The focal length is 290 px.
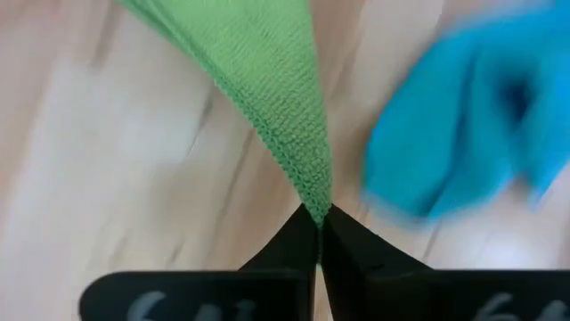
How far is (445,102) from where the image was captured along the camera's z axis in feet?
0.502

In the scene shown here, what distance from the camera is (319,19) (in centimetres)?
15.1

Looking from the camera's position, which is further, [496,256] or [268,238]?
[496,256]

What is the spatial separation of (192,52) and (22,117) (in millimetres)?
84

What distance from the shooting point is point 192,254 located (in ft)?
0.490

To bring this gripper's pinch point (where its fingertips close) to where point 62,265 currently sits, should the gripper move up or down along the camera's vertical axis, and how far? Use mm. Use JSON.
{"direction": "down", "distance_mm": 31}

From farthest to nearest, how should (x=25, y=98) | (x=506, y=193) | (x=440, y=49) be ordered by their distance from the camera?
(x=506, y=193) > (x=440, y=49) > (x=25, y=98)

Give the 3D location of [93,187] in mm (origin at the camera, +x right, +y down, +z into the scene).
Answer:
(-94, 12, 139)

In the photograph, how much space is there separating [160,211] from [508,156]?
186mm

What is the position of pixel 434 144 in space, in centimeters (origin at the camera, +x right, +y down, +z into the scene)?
(8.0, -1.1, 15.6)

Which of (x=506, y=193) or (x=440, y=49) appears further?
(x=506, y=193)

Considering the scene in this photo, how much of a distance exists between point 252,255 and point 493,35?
6.64 inches

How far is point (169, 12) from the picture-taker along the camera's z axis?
5.24 inches

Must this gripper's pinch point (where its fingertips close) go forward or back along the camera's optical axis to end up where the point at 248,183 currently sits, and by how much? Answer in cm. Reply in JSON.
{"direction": "forward", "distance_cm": 4.2}

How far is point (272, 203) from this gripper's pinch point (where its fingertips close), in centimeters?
4.9

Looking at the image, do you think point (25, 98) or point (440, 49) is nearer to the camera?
point (25, 98)

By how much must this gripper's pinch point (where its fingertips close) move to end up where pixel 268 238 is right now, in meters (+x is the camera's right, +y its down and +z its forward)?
(-0.020, 0.021, 0.046)

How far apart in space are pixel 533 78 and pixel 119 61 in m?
0.199

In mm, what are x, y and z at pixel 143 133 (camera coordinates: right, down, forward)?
(-71, -15, 141)

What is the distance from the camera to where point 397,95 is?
156 millimetres

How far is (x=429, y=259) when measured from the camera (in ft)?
0.569

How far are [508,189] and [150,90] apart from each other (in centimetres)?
21.6

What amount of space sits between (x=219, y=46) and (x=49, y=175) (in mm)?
101

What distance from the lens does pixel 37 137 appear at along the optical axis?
133 mm

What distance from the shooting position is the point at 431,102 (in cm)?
15.3

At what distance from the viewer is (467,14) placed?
0.542ft

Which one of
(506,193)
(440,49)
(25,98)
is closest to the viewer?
(25,98)
